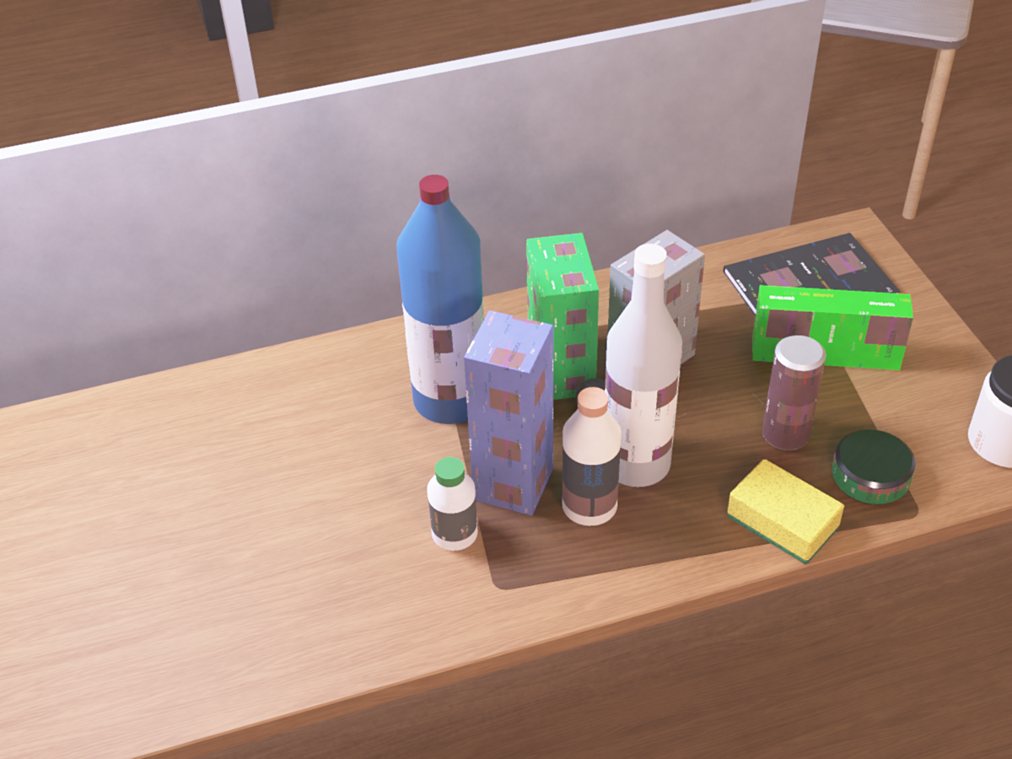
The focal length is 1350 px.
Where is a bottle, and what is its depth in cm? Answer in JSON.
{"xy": [644, 374], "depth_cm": 135.5}
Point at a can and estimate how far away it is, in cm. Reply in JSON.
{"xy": [873, 466], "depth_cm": 144.6}
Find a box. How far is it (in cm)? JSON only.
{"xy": [565, 306], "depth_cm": 147.2}
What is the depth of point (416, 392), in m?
1.54
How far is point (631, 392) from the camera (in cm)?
137.8
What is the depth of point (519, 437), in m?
1.37
